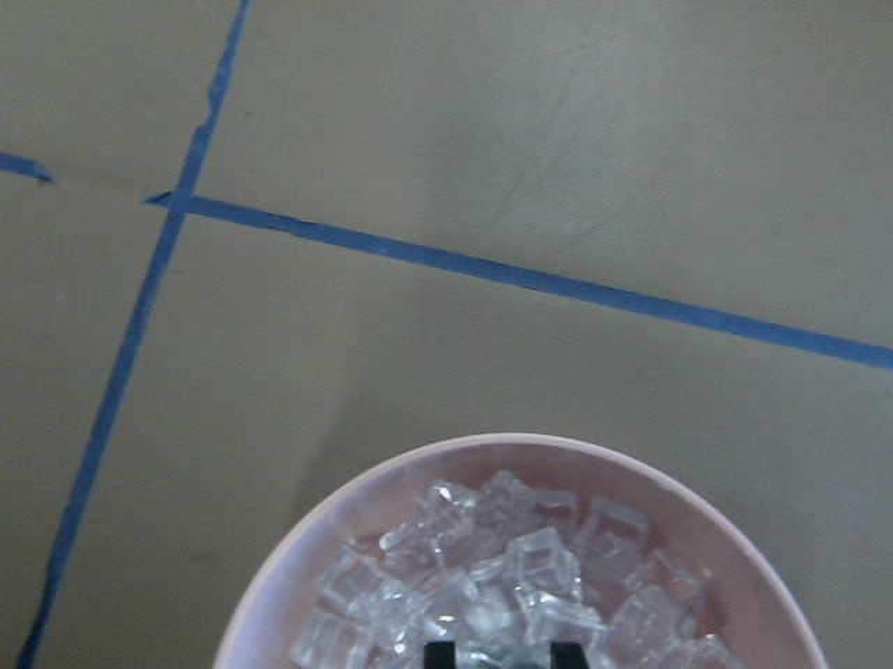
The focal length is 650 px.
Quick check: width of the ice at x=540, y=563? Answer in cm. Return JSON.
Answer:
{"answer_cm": 2.9}
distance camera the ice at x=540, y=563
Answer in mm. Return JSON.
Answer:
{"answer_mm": 250}
